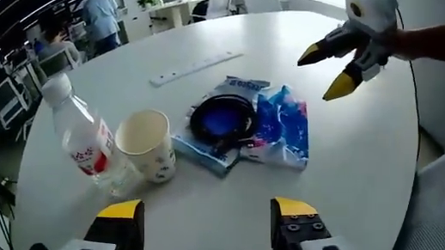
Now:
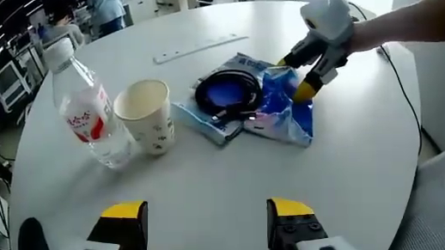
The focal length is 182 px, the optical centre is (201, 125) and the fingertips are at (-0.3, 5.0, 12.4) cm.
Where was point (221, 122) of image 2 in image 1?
[219, 152]
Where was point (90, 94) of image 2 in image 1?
[91, 130]
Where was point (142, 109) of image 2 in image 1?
[143, 144]
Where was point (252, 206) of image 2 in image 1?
[251, 230]
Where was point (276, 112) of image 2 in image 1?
[271, 138]
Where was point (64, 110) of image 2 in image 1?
[66, 144]
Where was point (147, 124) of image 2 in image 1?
[149, 156]
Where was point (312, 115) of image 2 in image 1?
[308, 136]
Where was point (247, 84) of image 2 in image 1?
[242, 109]
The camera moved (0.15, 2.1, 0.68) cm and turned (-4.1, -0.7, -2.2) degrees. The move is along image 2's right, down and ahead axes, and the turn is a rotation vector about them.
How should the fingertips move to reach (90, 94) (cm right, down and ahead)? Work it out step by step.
In image 1: (91, 130)
Lens distortion: too large to triangulate
Estimated depth: about 15.6 cm
Right of the camera: about -11.1 cm
Down from the camera: about -3.1 cm
Offset = (right, down, depth) - fingertips = (-11.1, -3.1, 15.6) - (-0.3, 5.0, 12.4) = (-10.8, -8.1, 3.2) cm
Would closing now pinch that exact spot? no
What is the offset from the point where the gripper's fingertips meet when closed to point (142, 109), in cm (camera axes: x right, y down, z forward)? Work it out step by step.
In image 1: (143, 144)
Lens distortion: too large to triangulate
Estimated depth: about 23.5 cm
Right of the camera: about -8.0 cm
Down from the camera: about -2.1 cm
Offset = (right, down, depth) - fingertips = (-8.0, -2.1, 23.5) - (-0.3, 5.0, 12.4) = (-7.7, -7.1, 11.1) cm
Would closing now pinch that exact spot? no
